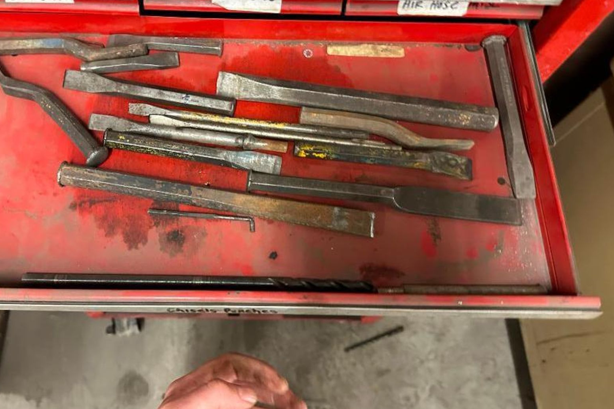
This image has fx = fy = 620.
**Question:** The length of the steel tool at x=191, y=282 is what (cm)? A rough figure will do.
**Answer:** 30 cm

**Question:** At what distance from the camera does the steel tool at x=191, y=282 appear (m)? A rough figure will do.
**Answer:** 0.53 m

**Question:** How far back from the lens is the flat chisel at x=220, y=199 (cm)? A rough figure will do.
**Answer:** 56 cm

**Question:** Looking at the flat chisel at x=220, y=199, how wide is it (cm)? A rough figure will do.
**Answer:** 2 cm

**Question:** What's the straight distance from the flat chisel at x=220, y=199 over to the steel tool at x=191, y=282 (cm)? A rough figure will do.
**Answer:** 8 cm

